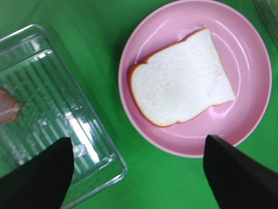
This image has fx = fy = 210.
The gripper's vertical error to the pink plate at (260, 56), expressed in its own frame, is 1.6cm up.
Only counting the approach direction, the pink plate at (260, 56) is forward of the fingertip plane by 19.4cm.
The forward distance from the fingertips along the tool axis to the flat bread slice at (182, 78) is 16.6cm.
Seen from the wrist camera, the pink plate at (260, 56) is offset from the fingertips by 17.2cm right.
